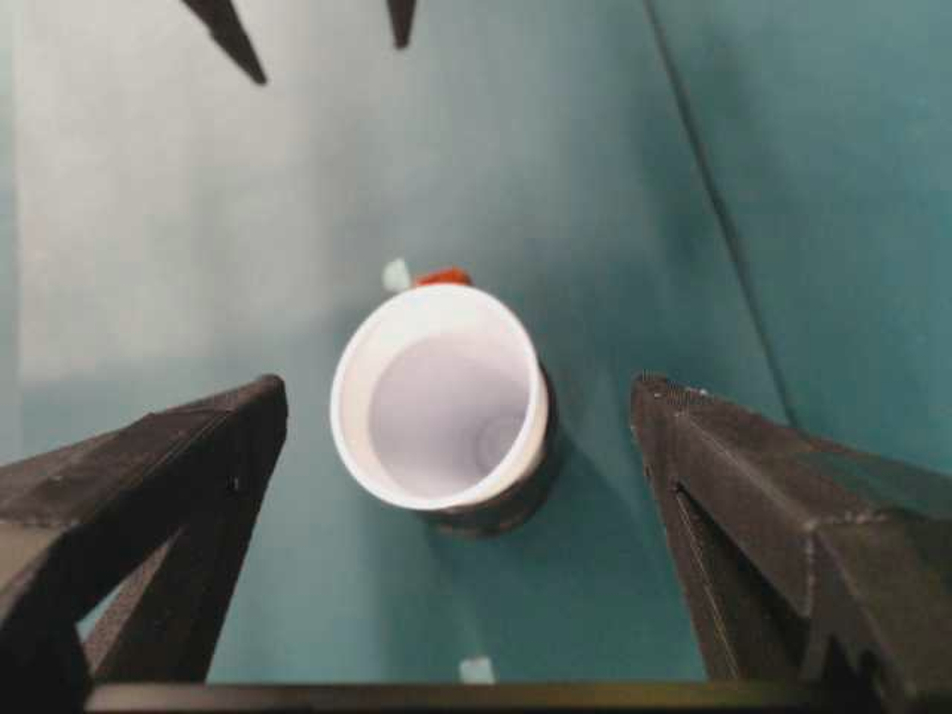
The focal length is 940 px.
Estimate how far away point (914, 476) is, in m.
0.08
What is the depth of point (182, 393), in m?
0.43
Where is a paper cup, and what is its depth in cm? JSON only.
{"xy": [441, 390], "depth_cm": 37.6}
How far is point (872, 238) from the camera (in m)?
0.42
